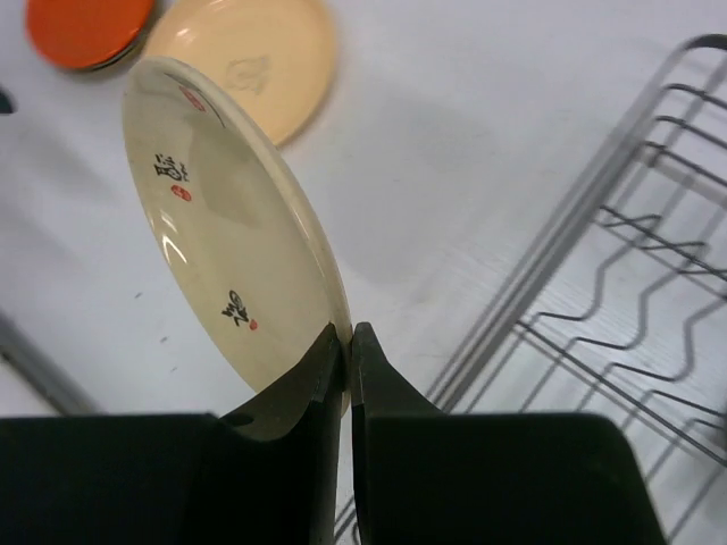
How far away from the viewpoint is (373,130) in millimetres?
407

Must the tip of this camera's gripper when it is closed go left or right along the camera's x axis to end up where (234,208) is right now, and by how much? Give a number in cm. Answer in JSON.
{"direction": "left", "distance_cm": 5.0}

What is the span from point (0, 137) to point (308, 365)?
580 millimetres

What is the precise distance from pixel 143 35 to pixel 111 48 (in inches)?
1.39

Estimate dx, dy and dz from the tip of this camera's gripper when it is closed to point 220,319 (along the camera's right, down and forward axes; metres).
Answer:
(-0.067, 0.003, 0.075)

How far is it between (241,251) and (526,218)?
0.255 m

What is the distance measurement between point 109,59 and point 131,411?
352 millimetres

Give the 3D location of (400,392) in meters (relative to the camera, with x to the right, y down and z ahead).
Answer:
(0.007, 0.023, 0.088)

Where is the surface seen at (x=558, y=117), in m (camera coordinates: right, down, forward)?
(0.162, -0.133, 0.376)

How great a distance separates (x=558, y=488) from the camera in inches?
1.18

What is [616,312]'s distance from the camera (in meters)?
0.343

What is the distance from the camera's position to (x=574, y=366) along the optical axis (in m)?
0.344

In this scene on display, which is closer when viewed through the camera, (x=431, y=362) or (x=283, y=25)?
(x=431, y=362)

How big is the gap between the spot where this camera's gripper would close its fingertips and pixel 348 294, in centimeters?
24.5

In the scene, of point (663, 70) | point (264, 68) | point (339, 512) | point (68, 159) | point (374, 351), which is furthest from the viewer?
point (68, 159)

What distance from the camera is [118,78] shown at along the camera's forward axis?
47.3cm

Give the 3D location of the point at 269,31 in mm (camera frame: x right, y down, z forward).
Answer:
(-95, -241, 438)

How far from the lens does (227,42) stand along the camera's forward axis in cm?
44.7

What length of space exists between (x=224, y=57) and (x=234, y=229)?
0.330 meters

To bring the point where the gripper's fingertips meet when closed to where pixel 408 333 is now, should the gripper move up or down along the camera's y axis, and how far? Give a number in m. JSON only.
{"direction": "down", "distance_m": 0.028}

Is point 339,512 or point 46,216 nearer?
point 339,512

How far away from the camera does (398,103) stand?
15.99 inches

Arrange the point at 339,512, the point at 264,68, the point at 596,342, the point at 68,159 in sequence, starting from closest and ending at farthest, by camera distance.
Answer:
the point at 339,512 < the point at 596,342 < the point at 264,68 < the point at 68,159

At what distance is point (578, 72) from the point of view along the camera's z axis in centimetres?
37.8

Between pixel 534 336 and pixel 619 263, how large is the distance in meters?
0.087

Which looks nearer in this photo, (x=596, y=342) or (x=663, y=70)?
(x=596, y=342)

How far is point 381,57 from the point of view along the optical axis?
0.417 metres
